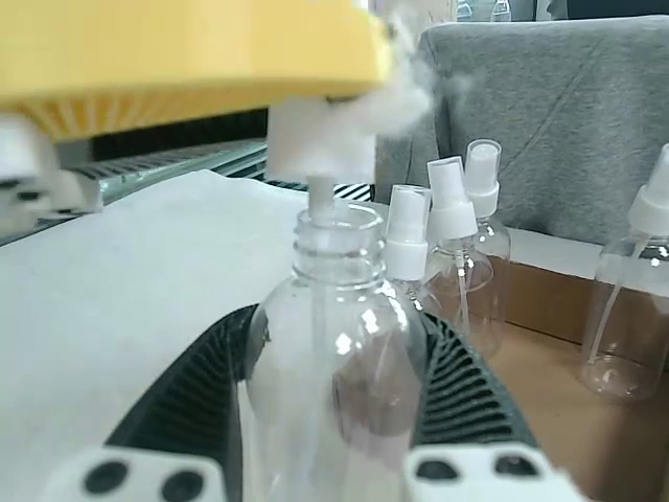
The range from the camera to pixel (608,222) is 45.7cm.
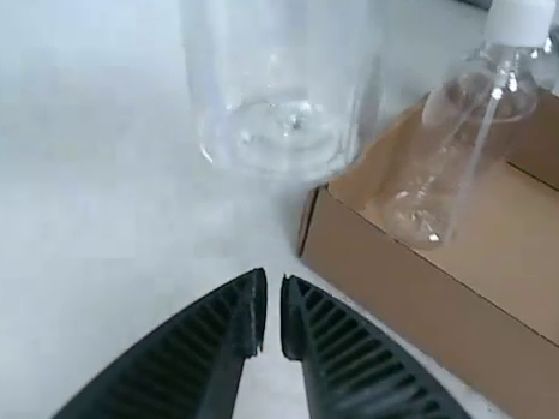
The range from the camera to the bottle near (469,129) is 24.7cm.
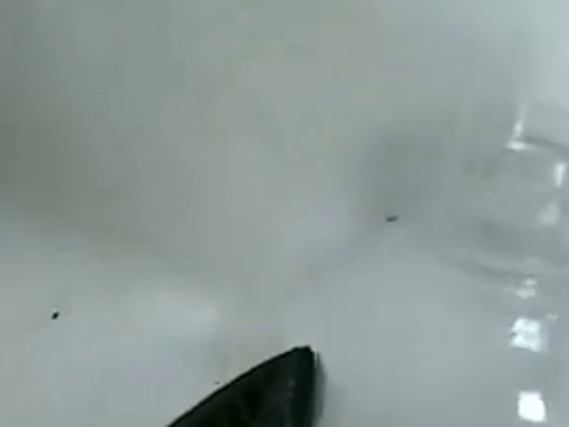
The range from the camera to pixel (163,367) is 14.6cm.
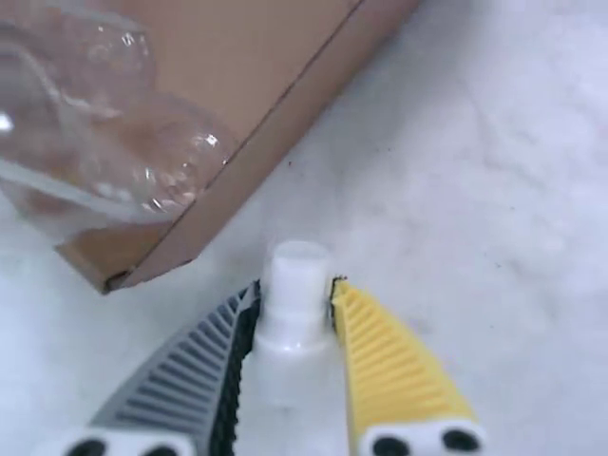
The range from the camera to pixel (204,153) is 16.7cm.
